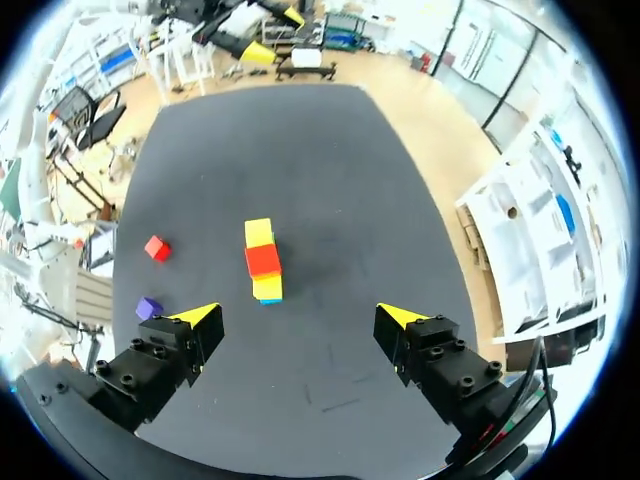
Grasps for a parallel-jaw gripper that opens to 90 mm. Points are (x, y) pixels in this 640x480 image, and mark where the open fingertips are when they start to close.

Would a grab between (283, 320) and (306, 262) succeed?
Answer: No

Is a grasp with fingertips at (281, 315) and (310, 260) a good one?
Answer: No

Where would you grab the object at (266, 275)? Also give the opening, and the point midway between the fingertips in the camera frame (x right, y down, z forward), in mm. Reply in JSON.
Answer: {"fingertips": [[243, 279], [292, 273]], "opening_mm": 54, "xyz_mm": [-42, 47, 223]}

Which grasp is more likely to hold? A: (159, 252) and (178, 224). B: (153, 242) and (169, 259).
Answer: B

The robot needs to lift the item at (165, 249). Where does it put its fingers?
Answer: [[149, 259], [169, 237]]

